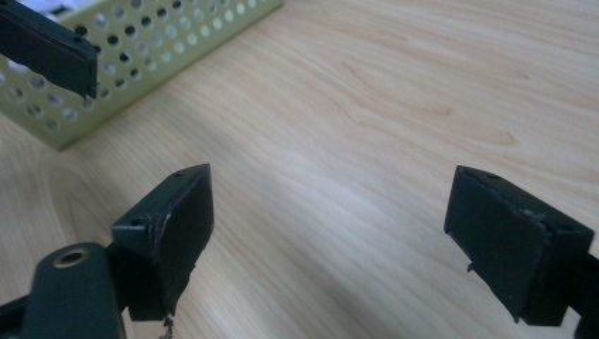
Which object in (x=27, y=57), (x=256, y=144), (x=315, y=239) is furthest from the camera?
(x=256, y=144)

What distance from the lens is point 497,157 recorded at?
18.6cm

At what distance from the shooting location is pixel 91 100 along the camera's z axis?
0.807 ft

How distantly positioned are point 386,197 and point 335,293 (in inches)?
2.49

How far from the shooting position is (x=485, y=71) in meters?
0.232

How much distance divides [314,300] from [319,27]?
0.253 m

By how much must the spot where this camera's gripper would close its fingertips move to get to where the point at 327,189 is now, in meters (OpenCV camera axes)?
(0.009, 0.006, 0.079)

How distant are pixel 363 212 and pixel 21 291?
0.207 metres

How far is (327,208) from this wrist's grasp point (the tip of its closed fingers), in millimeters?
74

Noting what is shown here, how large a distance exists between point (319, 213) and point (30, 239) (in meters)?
0.192

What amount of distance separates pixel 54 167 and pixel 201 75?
0.139 meters

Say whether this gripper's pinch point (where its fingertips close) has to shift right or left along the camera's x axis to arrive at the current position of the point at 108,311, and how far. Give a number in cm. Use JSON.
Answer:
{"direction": "left", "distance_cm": 3.8}

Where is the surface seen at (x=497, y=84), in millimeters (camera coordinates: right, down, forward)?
(145, -62, 222)

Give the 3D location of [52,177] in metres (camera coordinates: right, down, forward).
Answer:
(-0.187, 0.006, 0.232)

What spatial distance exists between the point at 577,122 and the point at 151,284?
250 mm

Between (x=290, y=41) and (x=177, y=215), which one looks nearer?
(x=177, y=215)

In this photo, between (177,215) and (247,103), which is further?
(247,103)

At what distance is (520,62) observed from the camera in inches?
9.13

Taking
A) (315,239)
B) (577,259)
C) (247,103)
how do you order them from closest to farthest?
(577,259), (315,239), (247,103)

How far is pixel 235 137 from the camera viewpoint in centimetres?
23.0

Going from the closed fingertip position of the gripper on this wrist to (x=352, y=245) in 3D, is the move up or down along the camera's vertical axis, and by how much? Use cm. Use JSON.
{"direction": "down", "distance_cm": 3.5}

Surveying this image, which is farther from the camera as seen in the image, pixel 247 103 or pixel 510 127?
pixel 247 103

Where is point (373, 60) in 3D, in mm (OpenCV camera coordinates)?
(63, -92, 260)

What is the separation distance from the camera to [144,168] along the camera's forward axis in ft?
0.738

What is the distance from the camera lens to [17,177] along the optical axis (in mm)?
237

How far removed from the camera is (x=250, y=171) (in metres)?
0.209

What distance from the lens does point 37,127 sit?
0.229 m
